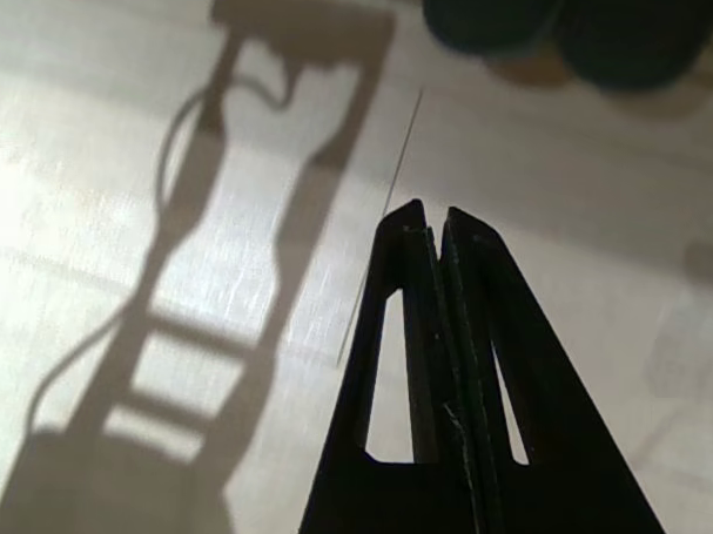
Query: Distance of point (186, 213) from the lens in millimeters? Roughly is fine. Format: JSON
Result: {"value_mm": 530}
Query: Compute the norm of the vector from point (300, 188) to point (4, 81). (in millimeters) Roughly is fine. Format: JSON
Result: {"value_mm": 237}
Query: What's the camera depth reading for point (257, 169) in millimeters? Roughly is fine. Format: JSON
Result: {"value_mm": 520}
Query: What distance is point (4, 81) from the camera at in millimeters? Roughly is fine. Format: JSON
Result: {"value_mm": 556}
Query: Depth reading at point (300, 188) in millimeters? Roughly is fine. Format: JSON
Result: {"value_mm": 515}
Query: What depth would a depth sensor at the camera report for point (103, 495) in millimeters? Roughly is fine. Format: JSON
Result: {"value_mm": 540}
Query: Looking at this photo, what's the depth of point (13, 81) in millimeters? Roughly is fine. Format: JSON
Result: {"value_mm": 554}
